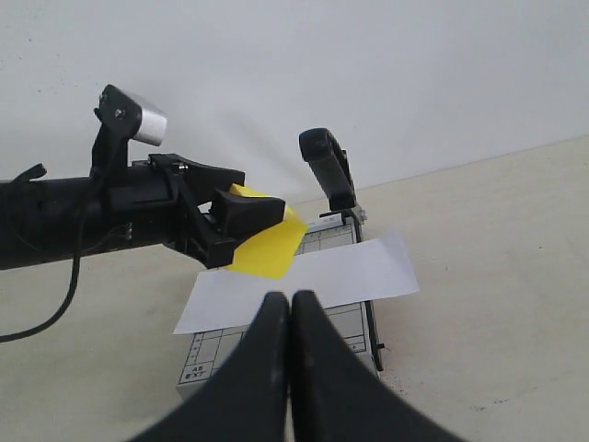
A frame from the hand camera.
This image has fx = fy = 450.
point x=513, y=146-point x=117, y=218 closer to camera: Point x=117, y=218
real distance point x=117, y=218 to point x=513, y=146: 54.7 cm
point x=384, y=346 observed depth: 39.4 cm
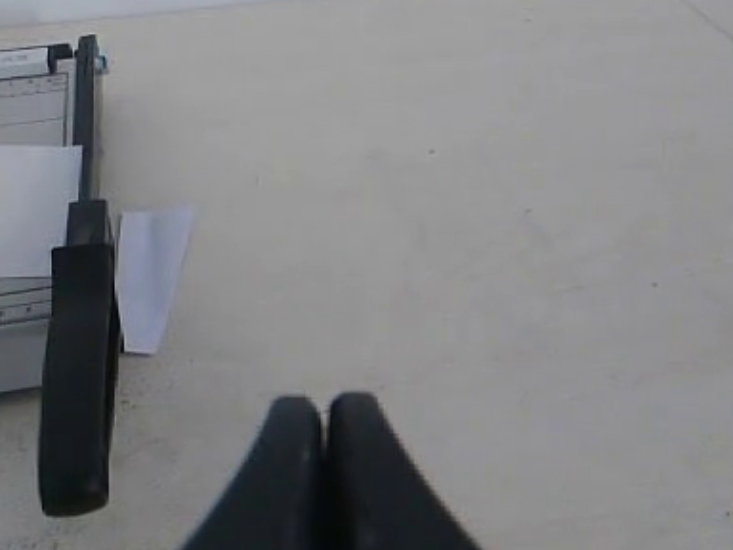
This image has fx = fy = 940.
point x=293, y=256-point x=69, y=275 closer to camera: Point x=69, y=275
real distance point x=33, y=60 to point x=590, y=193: 29.7 cm
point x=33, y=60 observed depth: 48.9 cm
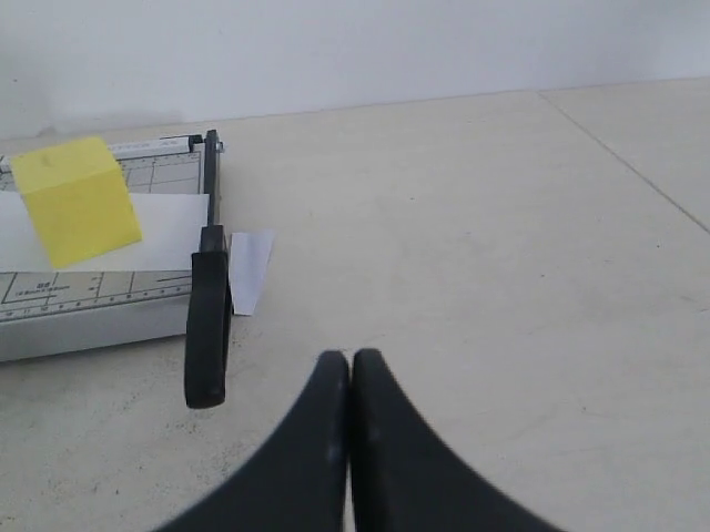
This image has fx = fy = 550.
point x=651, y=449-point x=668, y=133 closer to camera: Point x=651, y=449
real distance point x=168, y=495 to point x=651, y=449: 25.0 cm
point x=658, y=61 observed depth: 68.7 cm
